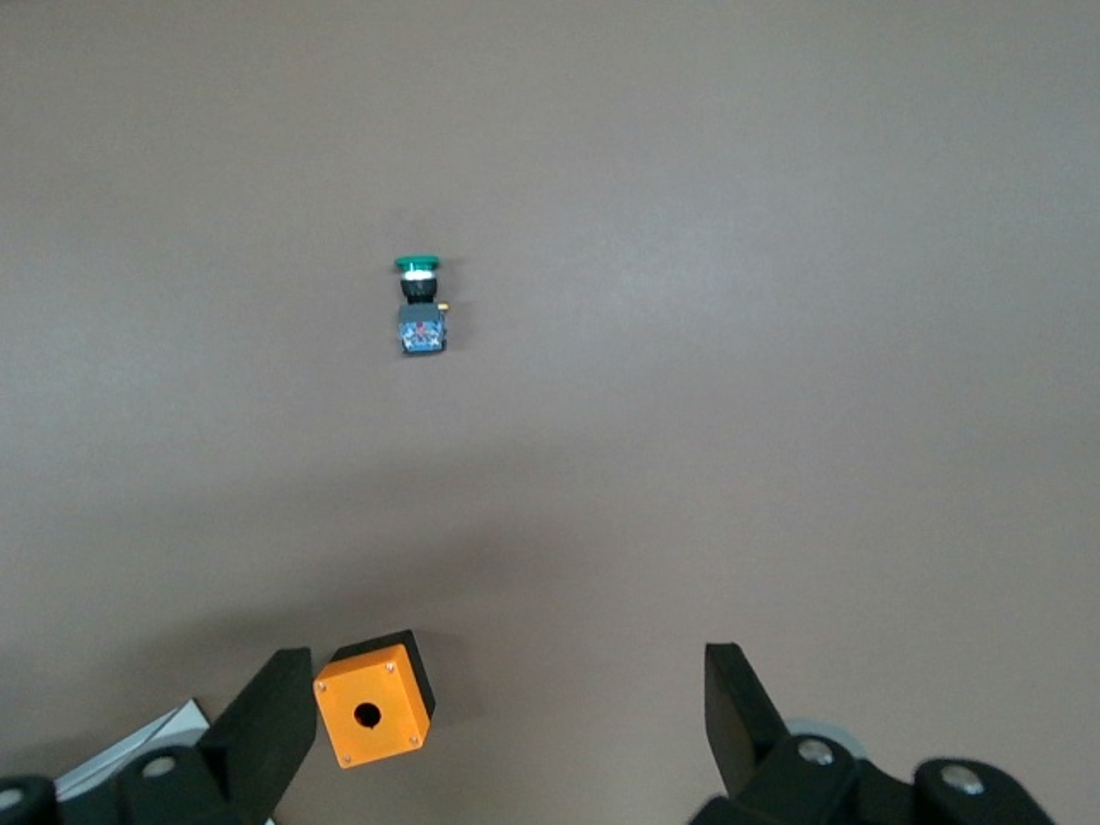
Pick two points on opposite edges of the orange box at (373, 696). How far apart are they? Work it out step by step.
True span ≈ 9.4 cm
Edges: (357, 645), (392, 754)
Apparent span = √((392 − 357)² + (754 − 645)²) = 114 px
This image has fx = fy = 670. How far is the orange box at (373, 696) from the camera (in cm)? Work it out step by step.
Distance from the camera = focal length × true span / apparent span = 670 × 9.4 / 114 = 55.2 cm
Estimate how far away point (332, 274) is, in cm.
56.2
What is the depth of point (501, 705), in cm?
59.9
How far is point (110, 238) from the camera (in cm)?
56.0
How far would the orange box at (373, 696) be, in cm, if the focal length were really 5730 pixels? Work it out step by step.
Distance from the camera = focal length × true span / apparent span = 5730 × 9.4 / 114 = 472.5 cm
